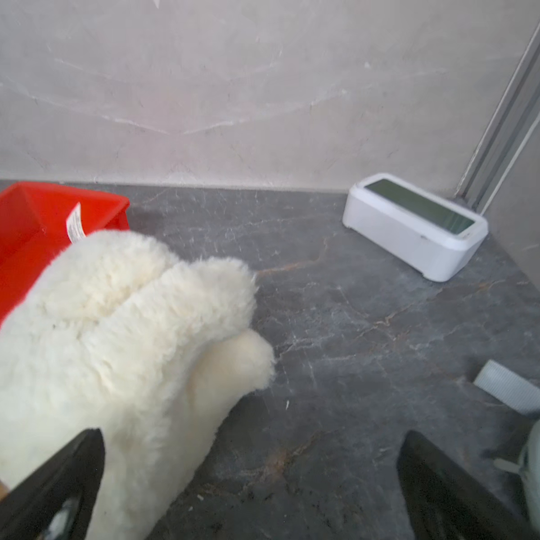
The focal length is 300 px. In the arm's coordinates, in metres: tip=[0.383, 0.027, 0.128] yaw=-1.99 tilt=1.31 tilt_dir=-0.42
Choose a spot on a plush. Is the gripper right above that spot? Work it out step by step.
Plush: pixel (127, 349)
Spot straight below the gripper: (249, 526)
Offset right in the image ≈ -0.053 m
Offset up in the image ≈ 0.038 m
Image right, in the arm's axes = (cos(yaw), sin(yaw)) = (cos(-1.99), sin(-1.99)) = (-0.407, -0.913)
Image up, in the arm's axes = (-sin(yaw), cos(yaw)) = (0.913, -0.407)
Move = offset right × image right + offset up × image up = -0.053 × (-0.407, -0.913) + 0.038 × (0.913, -0.407) = (0.056, 0.033) m
Target = tip + move = (0.383, 0.027) + (0.056, 0.033) = (0.439, 0.060) m
Length of the move = √(0.056² + 0.033²) = 0.065 m
Lined up (within 0.02 m)? 0.065 ≥ 0.02, so no
